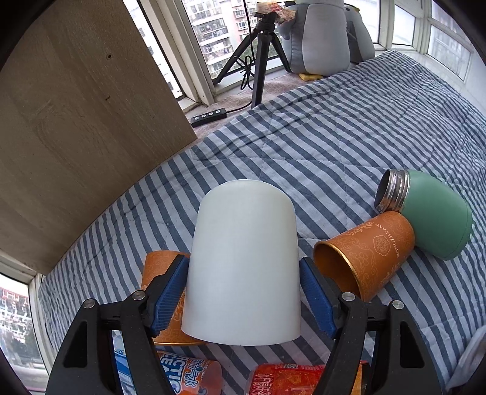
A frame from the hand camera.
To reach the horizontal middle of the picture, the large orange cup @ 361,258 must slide left.
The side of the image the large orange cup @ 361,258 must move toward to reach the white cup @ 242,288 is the left.
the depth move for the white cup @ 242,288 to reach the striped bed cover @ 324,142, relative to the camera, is farther
